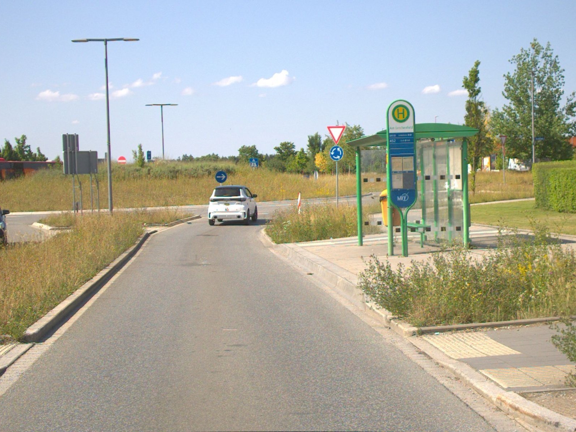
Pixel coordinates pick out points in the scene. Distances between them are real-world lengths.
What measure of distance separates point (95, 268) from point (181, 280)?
1566 millimetres

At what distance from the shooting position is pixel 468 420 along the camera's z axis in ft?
27.1

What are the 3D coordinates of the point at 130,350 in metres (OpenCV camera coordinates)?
(-1.53, 1.31, 12.04)

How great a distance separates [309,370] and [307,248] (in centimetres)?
1858

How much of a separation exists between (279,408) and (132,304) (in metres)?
8.56

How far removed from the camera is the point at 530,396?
8659 millimetres

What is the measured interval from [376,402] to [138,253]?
68.6ft

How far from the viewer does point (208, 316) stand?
50.2 feet

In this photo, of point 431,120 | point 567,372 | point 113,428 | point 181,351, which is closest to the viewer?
point 113,428

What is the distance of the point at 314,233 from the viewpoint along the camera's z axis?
3388 cm

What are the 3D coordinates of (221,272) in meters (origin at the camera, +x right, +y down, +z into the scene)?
(-1.29, 1.08, 23.82)

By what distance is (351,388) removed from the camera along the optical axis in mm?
9748

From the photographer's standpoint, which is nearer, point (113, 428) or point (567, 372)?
point (113, 428)

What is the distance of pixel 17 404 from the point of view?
8939 mm

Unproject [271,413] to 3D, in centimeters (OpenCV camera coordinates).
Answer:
(-12, 136, 855)

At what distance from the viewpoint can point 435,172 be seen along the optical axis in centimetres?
2861

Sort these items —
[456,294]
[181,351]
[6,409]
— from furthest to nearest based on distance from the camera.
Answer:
[456,294] → [181,351] → [6,409]

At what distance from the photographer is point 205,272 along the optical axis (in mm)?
23853

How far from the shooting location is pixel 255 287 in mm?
19952

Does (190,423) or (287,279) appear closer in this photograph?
(190,423)

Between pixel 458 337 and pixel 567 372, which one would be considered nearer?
pixel 567 372

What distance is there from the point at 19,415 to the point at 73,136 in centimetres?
3962

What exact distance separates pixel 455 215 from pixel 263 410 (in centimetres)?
1580
